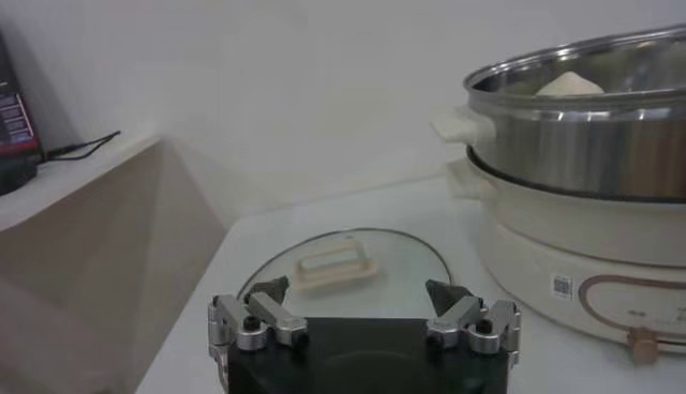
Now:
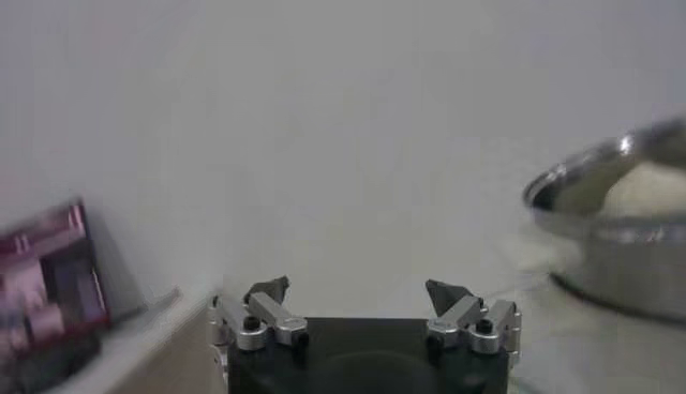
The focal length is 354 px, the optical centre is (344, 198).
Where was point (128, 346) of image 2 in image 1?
[67, 171]
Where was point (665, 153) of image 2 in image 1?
[593, 68]
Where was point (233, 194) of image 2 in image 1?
[182, 36]
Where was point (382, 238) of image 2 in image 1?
[332, 110]
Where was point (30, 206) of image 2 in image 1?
out of view
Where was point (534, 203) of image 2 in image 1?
[474, 87]
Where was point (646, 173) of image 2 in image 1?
[571, 81]
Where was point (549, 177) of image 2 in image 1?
[492, 70]
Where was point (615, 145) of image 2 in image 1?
[554, 54]
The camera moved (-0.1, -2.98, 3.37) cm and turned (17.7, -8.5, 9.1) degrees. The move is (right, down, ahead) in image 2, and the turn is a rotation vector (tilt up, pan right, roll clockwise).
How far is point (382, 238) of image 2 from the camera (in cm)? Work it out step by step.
Match in image 1: (332, 110)
Lens distortion: small
Without the rotation = (332, 110) rotated by (-17.7, 8.5, -9.1) degrees = (380, 220)
Parallax in y = 220 - 238 = -18 px
Pixels from centre = 220 - 198 = 22 px
Depth = (focal length * move down - pixels from centre * move ahead) / parallax = (354 * (-2.98) - 22 * 3.37) / (-18) = (-1054.92 - 74.14) / (-18) = -1129.06 / (-18) = 62.7 cm
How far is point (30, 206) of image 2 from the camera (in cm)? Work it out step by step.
Match in image 1: out of view, so can't triangulate
Depth by eye ~ 66.7 cm
